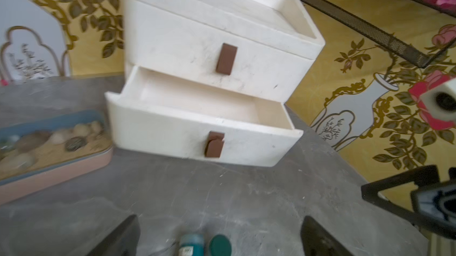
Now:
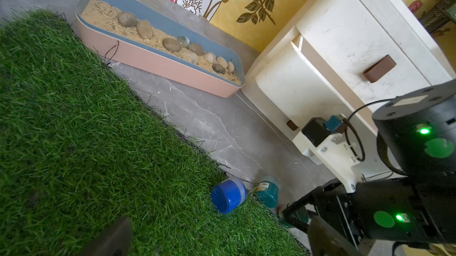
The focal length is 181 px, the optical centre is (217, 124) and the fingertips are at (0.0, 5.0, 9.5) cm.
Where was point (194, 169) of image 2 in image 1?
out of view
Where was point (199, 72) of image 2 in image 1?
[35, 176]
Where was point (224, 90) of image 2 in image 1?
[95, 163]
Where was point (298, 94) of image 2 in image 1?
[158, 136]
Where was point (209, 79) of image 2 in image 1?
[59, 170]
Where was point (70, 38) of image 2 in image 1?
out of view
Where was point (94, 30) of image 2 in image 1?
out of view
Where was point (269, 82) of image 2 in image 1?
[122, 139]
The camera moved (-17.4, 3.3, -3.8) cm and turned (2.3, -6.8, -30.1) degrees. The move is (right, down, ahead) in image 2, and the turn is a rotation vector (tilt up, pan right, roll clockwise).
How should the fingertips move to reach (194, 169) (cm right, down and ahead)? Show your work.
Same point in image 1: out of view, so can't triangulate
Depth ≈ 23.6 cm
Right of the camera ≈ -2.9 cm
Down from the camera ≈ 5.5 cm
From the fingertips = (right, down, depth) - fingertips = (-2.9, 5.5, 23.6) - (0.0, 5.0, 9.5) = (-2.9, 0.5, 14.1) cm
If I closed now, would that point be between the fingertips? no
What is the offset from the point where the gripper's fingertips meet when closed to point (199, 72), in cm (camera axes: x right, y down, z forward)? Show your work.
Same point in image 1: (35, 176)
Lens distortion: small
Without the rotation = (35, 176) rotated by (-2.3, 6.8, 30.1) degrees = (70, 94)
Shift in x = 70 - 199 = -129 px
Pixels from centre = 70 - 217 = -147 px
Depth = (focal length × move right - pixels from centre × move ahead) / shift = (181 × (-17.4) - (-147) × (-3.8)) / (-129) = (-3149.4 - 558.6) / (-129) = -3708 / (-129) = 28.7 cm
Right of the camera ≈ -2.8 cm
Down from the camera ≈ -7.7 cm
From the fingertips = (right, down, depth) - fingertips = (-2.8, -7.7, 28.7) - (0.0, 5.0, 9.5) = (-2.8, -12.7, 19.2) cm
If I closed now, would that point be between the fingertips? no
